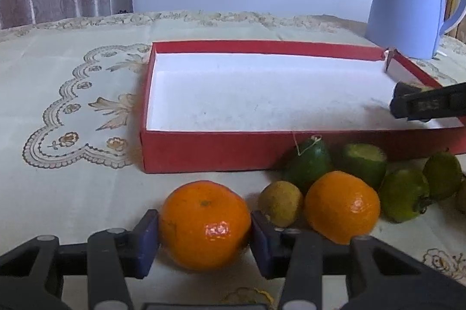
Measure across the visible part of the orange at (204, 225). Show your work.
Physical size ≈ 4.2 cm
Edge pixels: (204, 180), (204, 271)
Apparent size = 271 - 180 = 91 px
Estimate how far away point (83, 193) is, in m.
0.20
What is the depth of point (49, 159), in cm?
22.7
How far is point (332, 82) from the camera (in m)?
0.35
